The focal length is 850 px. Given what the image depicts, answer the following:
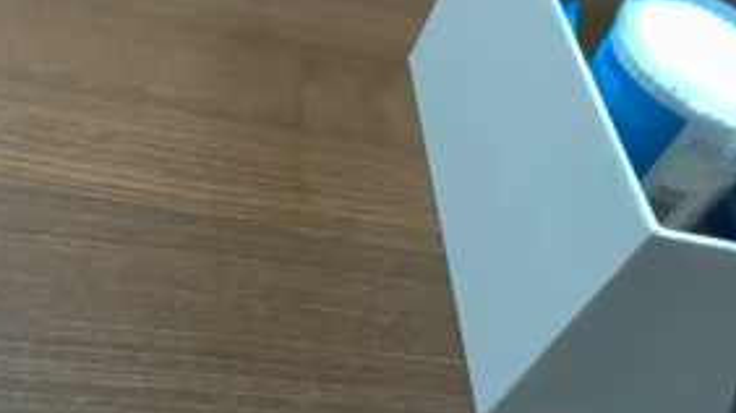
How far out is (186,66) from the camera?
345mm

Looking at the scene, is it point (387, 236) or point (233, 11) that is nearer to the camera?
point (387, 236)

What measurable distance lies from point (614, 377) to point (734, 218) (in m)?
0.147

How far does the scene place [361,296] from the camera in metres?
0.300

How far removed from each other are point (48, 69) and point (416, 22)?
18.5 cm

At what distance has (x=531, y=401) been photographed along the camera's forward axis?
0.272 meters

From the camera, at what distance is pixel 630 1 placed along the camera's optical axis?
0.329m

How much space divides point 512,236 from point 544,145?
0.106 ft

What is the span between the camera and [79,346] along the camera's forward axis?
9.93 inches

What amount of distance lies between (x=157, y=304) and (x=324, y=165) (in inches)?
3.72

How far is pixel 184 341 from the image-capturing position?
26.6cm

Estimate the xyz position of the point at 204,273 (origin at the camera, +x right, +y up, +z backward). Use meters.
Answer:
(-0.054, -0.022, -0.284)

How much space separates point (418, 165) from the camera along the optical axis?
354 millimetres

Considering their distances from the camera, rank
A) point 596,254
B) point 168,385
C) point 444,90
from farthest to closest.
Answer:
point 444,90
point 168,385
point 596,254

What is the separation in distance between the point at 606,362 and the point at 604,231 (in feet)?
0.154

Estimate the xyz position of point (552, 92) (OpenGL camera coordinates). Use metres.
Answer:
(0.057, 0.035, -0.263)

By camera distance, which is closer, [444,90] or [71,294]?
[71,294]

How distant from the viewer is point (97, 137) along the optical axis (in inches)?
12.01

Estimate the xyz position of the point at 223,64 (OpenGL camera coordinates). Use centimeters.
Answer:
(-6.2, 6.1, -35.4)

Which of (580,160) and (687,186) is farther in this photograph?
(687,186)

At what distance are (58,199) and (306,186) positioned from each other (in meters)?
0.092

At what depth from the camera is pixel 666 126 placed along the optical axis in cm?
31.3

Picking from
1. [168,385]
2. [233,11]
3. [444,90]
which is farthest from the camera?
[233,11]
